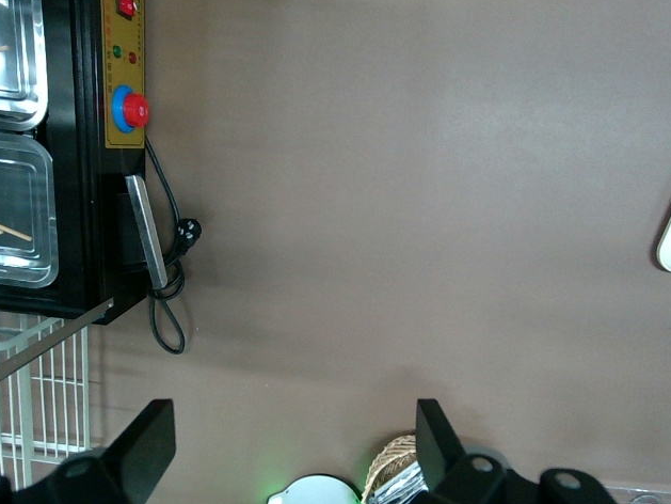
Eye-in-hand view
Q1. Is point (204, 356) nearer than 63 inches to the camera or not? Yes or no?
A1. Yes.

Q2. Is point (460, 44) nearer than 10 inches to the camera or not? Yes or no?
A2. No.

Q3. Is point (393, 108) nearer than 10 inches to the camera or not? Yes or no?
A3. No.

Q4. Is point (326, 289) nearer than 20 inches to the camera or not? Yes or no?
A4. No.

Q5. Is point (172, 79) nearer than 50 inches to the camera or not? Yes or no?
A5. Yes.

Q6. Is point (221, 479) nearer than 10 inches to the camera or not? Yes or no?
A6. No.

